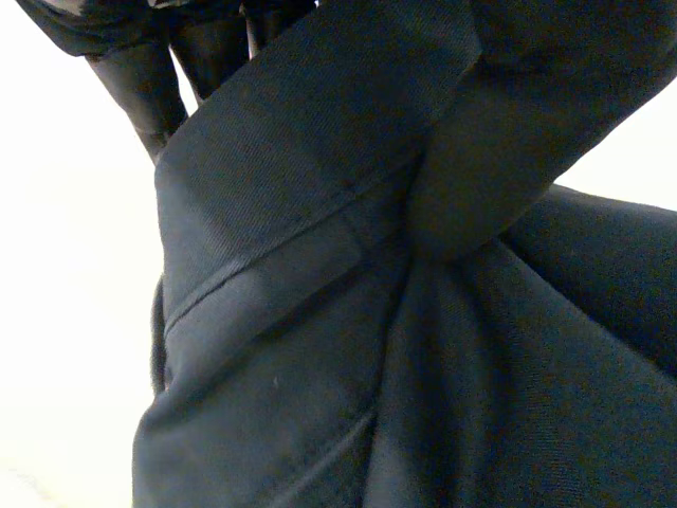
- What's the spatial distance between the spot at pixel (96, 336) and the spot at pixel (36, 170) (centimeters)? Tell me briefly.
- The estimated distance from the spot at pixel (36, 170) to the spot at pixel (96, 336) is 23.0cm.
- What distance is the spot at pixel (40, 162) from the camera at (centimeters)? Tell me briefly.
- The camera sees the spot at pixel (40, 162) at a depth of 53.2cm.
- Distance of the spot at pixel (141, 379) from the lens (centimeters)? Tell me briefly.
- The depth of the spot at pixel (141, 379) is 49.3cm.
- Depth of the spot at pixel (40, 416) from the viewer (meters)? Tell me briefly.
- Looking through the camera, the spot at pixel (40, 416) is about 0.475m away.
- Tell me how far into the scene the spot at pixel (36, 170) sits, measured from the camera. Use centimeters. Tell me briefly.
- Along the camera's viewing axis, the spot at pixel (36, 170) is 52.9cm out.
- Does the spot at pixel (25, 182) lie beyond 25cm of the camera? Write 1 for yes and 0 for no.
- 1
